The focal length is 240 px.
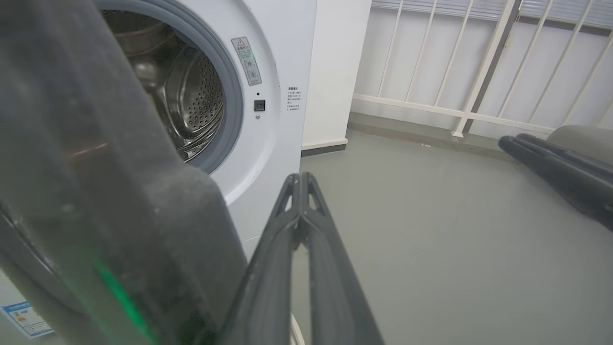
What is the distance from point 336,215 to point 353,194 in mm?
179

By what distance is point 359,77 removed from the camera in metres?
1.84

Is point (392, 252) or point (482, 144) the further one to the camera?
point (482, 144)

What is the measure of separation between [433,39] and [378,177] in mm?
1096

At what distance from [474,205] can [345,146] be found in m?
0.71

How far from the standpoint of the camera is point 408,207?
1004 millimetres

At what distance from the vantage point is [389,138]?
5.471 ft

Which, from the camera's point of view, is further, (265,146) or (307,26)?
(265,146)

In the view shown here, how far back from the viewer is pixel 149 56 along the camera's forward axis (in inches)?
25.16

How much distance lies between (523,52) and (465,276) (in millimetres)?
1509

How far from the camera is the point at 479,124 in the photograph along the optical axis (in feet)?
5.55

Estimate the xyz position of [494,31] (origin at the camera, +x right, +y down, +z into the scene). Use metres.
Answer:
(1.169, -0.825, 1.393)

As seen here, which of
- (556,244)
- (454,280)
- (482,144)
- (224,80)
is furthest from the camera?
(482,144)

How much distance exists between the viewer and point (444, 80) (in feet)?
5.40

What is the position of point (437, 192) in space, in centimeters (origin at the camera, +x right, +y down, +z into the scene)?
(64.0, 12.6, 112.6)

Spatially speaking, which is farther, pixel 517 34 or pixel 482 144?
pixel 482 144

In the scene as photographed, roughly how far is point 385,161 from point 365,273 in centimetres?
78.6

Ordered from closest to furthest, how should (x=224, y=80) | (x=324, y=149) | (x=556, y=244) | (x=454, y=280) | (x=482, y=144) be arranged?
(x=224, y=80) → (x=454, y=280) → (x=556, y=244) → (x=324, y=149) → (x=482, y=144)

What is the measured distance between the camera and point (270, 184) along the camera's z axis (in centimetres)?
54.3

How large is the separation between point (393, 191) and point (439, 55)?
1127mm

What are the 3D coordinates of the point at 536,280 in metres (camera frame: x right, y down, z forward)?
(0.756, 0.371, 0.729)

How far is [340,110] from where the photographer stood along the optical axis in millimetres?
1305

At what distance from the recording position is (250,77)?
42.7 cm
